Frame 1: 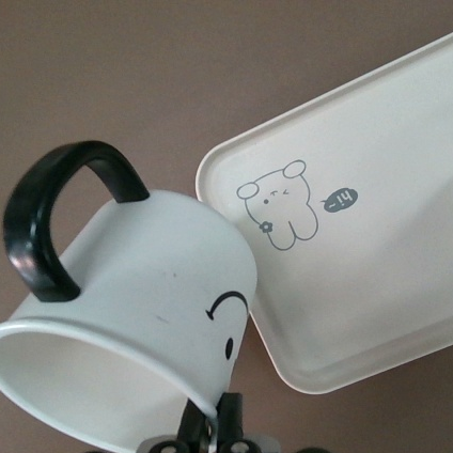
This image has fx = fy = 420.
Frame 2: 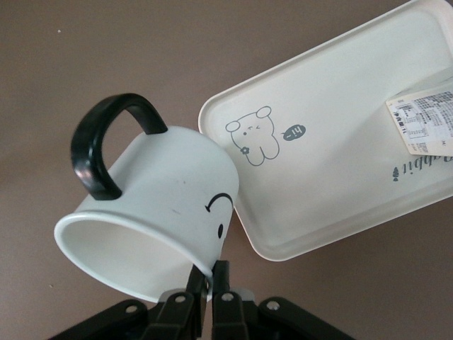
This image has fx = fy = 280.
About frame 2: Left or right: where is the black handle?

left

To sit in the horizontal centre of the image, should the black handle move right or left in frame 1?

right

